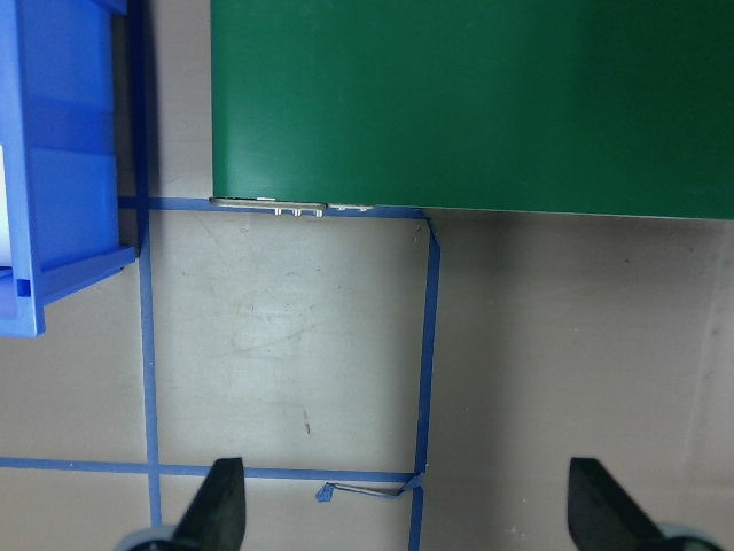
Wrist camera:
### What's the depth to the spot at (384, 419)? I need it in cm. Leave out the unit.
46.9

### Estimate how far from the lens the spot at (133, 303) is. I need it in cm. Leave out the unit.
44.8

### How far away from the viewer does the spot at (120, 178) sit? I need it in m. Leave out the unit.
0.426

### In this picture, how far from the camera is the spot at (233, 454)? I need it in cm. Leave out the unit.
47.5

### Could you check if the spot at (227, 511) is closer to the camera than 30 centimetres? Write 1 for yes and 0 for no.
1

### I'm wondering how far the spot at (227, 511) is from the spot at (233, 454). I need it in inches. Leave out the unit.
14.6

